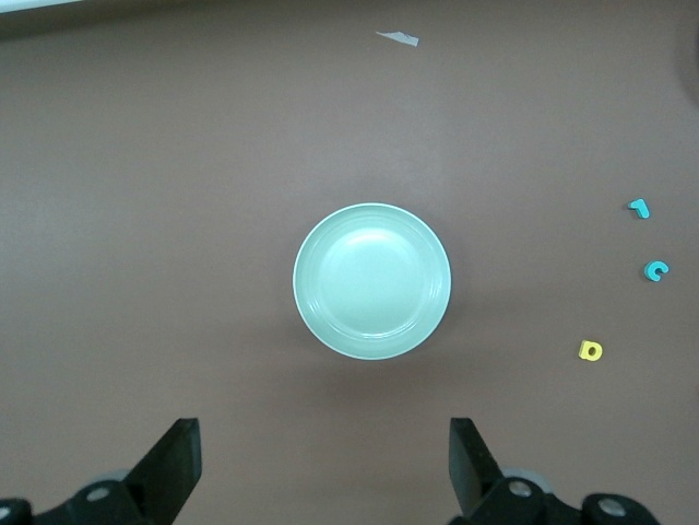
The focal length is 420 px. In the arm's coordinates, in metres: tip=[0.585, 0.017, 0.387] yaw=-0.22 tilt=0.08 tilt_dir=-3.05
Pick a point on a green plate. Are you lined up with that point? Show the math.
Green plate: pixel (372, 276)
Where the gripper would land: (367, 281)
Gap right in the image: about 0.006 m
Gap up in the image: about 0.008 m
Image right, in the arm's axes = (cos(yaw), sin(yaw)) = (cos(-0.22), sin(-0.22)) = (0.976, -0.218)
Image up, in the arm's axes = (-sin(yaw), cos(yaw)) = (0.218, 0.976)
Move = gap right * image right + gap up * image up = 0.006 * (0.976, -0.218) + 0.008 * (0.218, 0.976) = (0.008, 0.006) m
Target = tip + move = (0.585, 0.017) + (0.008, 0.006) = (0.593, 0.023) m
Length of the move = sqrt(0.008^2 + 0.006^2) = 0.010 m
Lined up (within 0.02 m)? 0.010 < 0.02, so yes
